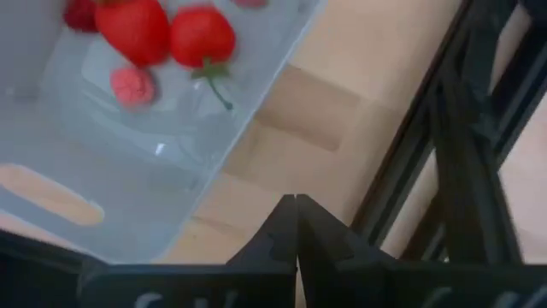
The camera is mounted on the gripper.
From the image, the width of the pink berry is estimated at one inch.
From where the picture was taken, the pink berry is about seven inches away.
